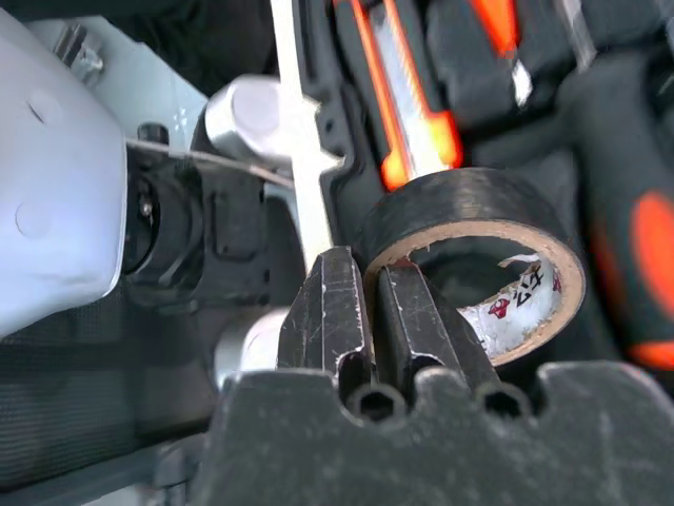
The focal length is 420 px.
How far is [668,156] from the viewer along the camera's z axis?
0.114 metres

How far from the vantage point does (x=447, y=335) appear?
0.215 feet

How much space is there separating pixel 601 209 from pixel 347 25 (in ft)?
0.400

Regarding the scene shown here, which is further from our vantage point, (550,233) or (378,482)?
(550,233)

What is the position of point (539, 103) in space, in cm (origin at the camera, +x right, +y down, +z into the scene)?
(7.0, -4.9, 13.8)

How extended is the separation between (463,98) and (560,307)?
8.6cm

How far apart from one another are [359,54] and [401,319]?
0.135m

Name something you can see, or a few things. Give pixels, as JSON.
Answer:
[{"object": "small dark tape roll", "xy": [475, 254]}]

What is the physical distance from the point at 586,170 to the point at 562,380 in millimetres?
98

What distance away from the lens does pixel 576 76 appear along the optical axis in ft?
0.427

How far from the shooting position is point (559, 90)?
13.5 centimetres

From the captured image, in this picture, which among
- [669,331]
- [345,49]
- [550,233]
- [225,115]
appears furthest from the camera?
[225,115]

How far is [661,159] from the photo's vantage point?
0.373 feet

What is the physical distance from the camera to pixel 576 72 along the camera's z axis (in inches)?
5.13

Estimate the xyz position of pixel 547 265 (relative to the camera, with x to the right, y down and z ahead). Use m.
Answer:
(0.053, 0.004, 0.101)

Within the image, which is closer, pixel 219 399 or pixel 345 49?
pixel 219 399

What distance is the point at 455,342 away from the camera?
0.213 ft

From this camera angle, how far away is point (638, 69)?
0.120 m
